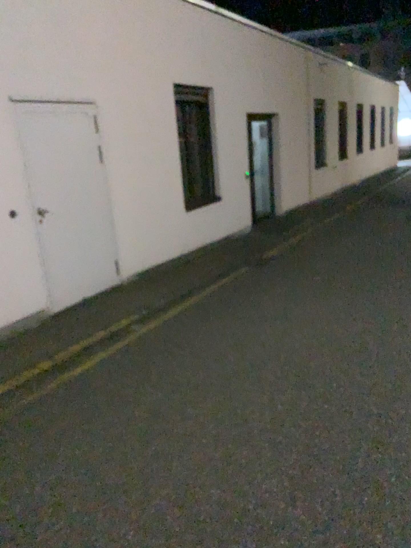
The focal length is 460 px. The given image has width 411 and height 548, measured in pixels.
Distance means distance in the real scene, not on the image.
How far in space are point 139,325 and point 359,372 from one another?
208 centimetres

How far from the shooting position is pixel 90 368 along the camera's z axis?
3523mm

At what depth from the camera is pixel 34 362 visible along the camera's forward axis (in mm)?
3682

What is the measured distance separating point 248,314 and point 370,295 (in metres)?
1.23

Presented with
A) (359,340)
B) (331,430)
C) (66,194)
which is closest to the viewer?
(331,430)

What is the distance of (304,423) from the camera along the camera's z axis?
8.41ft

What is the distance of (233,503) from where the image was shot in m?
2.03

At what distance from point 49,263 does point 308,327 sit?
2.58 metres

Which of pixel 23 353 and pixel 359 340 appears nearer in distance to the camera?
pixel 359 340

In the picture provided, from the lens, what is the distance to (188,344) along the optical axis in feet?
12.5

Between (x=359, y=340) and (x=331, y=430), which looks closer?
(x=331, y=430)

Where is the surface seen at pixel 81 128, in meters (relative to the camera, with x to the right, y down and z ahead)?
(-1.31, -1.48, 4.88)

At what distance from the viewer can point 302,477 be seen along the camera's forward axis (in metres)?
2.16

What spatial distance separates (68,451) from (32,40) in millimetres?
3664

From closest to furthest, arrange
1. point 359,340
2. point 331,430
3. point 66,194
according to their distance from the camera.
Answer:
point 331,430
point 359,340
point 66,194

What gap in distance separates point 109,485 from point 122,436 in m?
0.40

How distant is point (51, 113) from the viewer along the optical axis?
14.7 ft

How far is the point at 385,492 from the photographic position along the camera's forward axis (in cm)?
202

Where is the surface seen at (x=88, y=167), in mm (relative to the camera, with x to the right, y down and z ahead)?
(-1269, -1097, 4984)

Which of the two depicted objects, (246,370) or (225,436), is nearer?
(225,436)

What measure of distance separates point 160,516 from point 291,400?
112 centimetres

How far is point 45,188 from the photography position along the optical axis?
447cm

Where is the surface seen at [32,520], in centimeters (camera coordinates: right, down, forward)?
(-78, 113, 206)
